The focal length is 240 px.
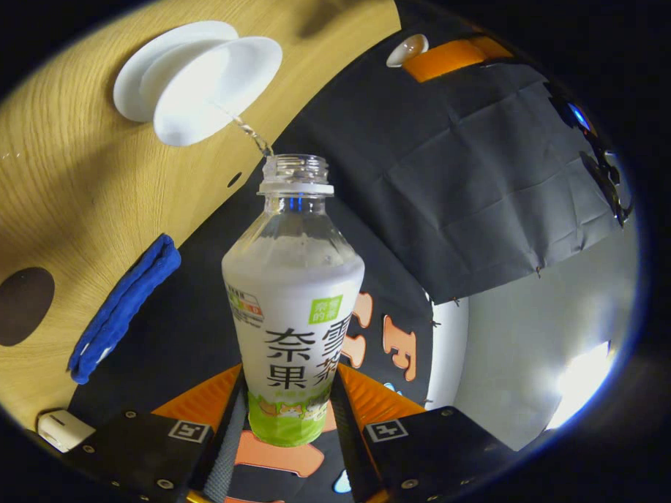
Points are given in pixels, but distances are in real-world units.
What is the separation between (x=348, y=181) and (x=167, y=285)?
0.78 metres

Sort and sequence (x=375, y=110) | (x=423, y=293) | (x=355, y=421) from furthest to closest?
(x=423, y=293) > (x=375, y=110) > (x=355, y=421)

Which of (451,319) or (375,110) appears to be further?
(451,319)

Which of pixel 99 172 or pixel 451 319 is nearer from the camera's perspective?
pixel 99 172

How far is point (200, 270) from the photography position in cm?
50.8

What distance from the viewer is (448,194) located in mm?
1021

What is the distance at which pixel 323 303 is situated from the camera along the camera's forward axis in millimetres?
73

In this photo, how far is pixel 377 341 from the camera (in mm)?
855

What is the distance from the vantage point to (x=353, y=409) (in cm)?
8.1

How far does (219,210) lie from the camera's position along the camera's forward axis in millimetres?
631

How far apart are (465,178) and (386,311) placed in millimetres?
816

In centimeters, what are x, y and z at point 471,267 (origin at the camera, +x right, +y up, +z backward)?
(86.4, -10.1, -129.5)

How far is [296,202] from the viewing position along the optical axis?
0.272 feet

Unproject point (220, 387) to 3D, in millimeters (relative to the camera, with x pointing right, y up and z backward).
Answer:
(-54, -78, -88)

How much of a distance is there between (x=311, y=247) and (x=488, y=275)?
166.1 centimetres

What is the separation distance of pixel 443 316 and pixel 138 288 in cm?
190.9

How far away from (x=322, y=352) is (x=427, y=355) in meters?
1.39

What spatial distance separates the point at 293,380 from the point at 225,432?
0.129 ft

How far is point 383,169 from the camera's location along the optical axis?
930 mm

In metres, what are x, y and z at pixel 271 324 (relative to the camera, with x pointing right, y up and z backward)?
(-0.021, -0.028, -0.073)

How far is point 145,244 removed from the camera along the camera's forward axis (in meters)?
0.29

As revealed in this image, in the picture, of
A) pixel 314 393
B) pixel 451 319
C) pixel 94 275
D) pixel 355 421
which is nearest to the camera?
pixel 355 421

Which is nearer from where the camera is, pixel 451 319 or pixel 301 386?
pixel 301 386
